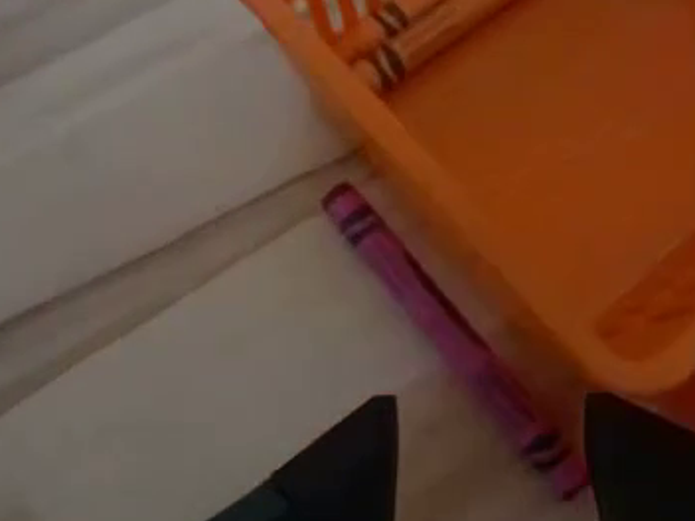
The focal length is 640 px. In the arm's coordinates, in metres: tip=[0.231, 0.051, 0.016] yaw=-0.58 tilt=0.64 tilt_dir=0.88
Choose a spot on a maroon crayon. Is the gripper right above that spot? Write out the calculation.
Maroon crayon: pixel (447, 344)
Going straight down, the gripper lands at: (479, 435)
Error right in the image ≈ -0.007 m
Error up in the image ≈ 0.018 m
Image right, in the arm's axes = (cos(yaw), sin(yaw)) = (cos(-0.58), sin(-0.58)) = (0.836, -0.548)
Image up, in the arm's axes = (-sin(yaw), cos(yaw)) = (0.548, 0.836)
Move = error right × image right + error up × image up = -0.007 × (0.836, -0.548) + 0.018 × (0.548, 0.836) = (0.004, 0.019) m
Target = tip + move = (0.231, 0.051) + (0.004, 0.019) = (0.235, 0.070) m
Length of the move = √(0.004² + 0.019²) = 0.019 m
Lined up (within 0.02 m)? 0.019 < 0.02, so yes
